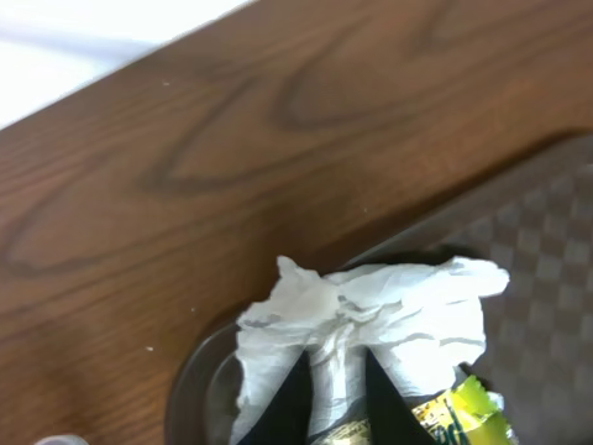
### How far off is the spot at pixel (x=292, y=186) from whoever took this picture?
24.8 cm

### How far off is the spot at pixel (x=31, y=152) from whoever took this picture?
29.6 cm

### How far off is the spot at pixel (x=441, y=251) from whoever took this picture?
21.4 cm

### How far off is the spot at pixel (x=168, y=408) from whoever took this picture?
21.2 cm

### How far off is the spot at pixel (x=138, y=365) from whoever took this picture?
23.0 cm

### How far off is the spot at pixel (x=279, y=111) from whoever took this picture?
26.8 cm

